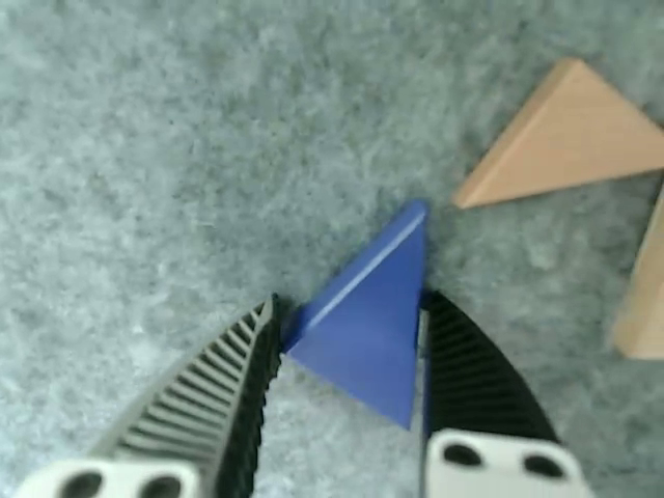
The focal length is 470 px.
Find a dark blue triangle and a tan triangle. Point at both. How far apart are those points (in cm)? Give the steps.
Dark blue triangle: at (364, 332), depth ≈ 11.4 cm
Tan triangle: at (565, 136), depth ≈ 9.5 cm
Difference across the image ≈ 5.8 cm
Depth difference = 11.4 - 9.5 = 1.9 cm
Straight-line distance = √(difference across the image² + depth difference²) = √(5.8² + 1.9²) = 6.1 cm
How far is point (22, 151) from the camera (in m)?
0.108
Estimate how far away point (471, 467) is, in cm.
7.4
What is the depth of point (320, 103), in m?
0.099
